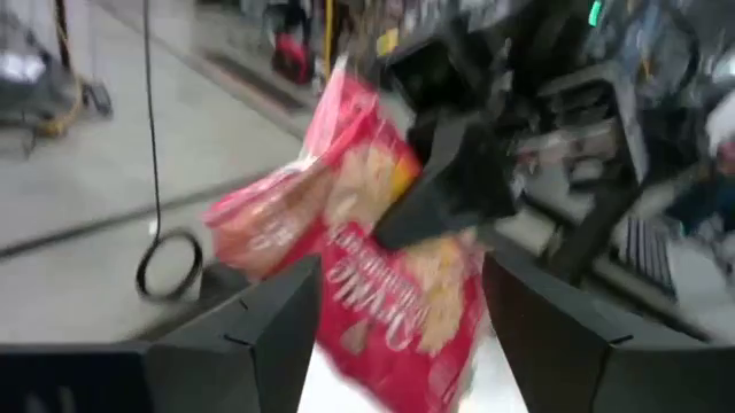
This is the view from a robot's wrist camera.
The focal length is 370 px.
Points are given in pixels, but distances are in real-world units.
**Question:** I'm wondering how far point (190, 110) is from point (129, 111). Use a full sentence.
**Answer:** The real-world distance between point (129, 111) and point (190, 110) is approximately 40.0 centimeters.

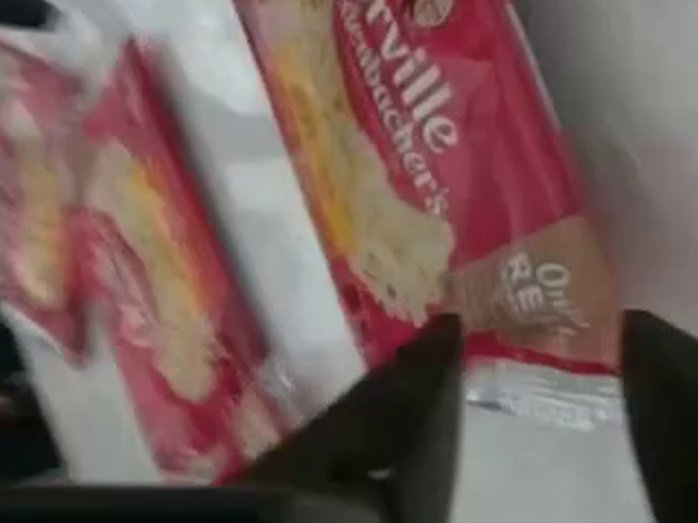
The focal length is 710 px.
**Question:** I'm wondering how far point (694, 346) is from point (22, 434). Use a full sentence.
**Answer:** The real-world distance between point (22, 434) and point (694, 346) is approximately 246.3 centimeters.

